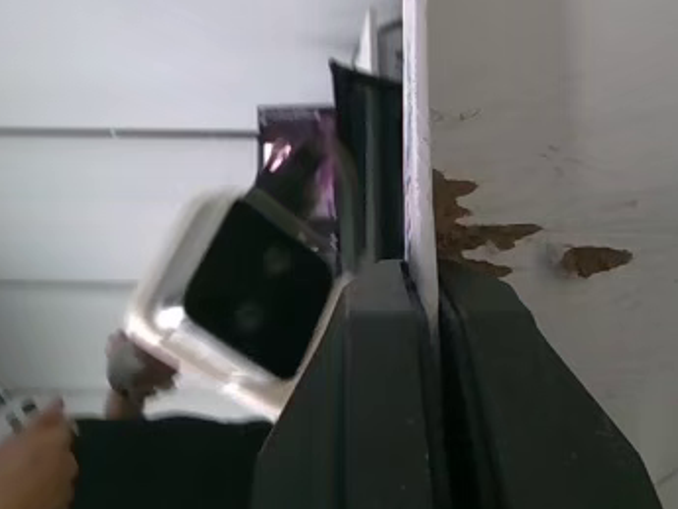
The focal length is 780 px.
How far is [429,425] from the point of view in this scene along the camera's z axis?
7.1 centimetres

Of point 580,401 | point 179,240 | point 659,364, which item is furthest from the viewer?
point 179,240

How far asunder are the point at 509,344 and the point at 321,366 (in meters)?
0.018

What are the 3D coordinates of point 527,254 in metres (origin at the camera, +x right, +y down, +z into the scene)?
(0.029, 0.000, 0.118)

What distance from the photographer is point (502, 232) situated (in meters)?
0.118

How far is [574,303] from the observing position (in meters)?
0.118

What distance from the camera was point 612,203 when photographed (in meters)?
0.123

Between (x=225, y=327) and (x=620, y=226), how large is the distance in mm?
106

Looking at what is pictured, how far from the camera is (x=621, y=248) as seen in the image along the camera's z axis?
121 millimetres

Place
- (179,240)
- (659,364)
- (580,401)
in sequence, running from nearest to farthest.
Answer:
(580,401)
(659,364)
(179,240)

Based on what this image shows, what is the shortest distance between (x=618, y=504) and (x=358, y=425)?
0.86 inches

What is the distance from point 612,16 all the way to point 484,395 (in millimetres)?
88

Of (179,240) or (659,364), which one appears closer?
(659,364)

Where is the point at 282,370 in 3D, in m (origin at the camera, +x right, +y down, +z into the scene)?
(-0.014, 0.029, 0.196)

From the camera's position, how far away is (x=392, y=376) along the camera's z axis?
7.2 centimetres

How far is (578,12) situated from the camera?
13.0 centimetres

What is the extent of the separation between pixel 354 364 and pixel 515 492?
1.8 centimetres

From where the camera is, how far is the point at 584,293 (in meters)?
0.119

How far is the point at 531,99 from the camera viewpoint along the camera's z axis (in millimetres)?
125

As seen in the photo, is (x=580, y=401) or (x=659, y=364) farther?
(x=659, y=364)

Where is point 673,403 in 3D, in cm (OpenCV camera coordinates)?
(5.1, 2.3, 11.8)
